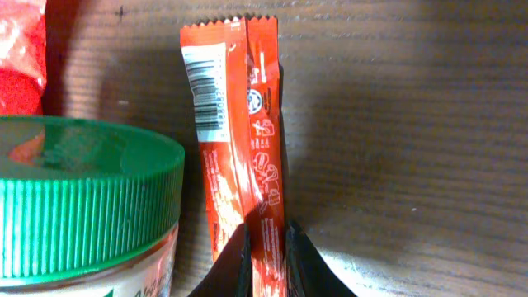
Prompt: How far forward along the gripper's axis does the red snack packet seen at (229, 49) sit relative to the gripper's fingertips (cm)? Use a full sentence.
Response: The along-axis distance from the fingertips to the red snack packet seen at (229, 49) works out to 2.5 cm.

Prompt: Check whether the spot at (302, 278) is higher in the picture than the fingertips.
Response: No.

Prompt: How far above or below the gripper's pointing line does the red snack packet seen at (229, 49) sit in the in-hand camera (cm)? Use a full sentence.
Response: In the gripper's frame, the red snack packet seen at (229, 49) sits relative to its pointing line, up or down, at 6.4 cm up.

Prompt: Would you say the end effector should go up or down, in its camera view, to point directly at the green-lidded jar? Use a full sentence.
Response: In the gripper's camera frame, the direction toward the green-lidded jar is up.

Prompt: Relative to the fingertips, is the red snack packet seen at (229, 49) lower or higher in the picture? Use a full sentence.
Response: In the picture, the red snack packet seen at (229, 49) appears higher than the fingertips.

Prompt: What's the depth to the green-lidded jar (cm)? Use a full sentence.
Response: The distance between the lens and the green-lidded jar is 6.6 cm.

